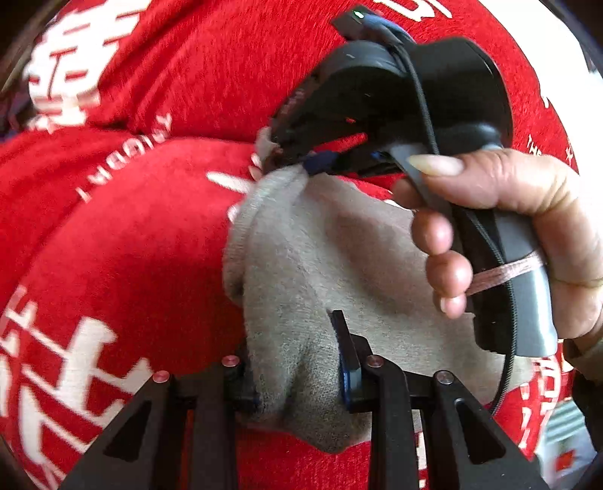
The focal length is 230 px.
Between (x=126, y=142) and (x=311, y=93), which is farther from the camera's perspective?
(x=126, y=142)

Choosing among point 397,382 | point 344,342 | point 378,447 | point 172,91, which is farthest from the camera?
point 172,91

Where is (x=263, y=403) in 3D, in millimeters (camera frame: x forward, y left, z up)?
(65, 13, -48)

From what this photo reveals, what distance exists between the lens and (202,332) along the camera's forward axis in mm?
115

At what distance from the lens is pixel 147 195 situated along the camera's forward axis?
174 mm

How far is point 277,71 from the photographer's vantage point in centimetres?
22.4

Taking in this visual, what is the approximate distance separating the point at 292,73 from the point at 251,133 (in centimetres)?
10.6

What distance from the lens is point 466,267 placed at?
0.248ft

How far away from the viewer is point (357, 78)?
2.98 inches

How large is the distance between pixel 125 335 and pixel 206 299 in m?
0.055

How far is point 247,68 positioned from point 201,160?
0.136 metres

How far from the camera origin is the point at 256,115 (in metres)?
0.270

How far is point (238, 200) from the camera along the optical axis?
20.7 cm

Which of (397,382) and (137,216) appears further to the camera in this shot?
(137,216)

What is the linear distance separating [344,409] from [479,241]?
0.080 metres

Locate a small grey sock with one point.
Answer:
(301, 271)

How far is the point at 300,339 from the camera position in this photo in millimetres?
84

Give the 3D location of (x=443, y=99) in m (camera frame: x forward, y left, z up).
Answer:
(0.061, -0.053, 0.059)
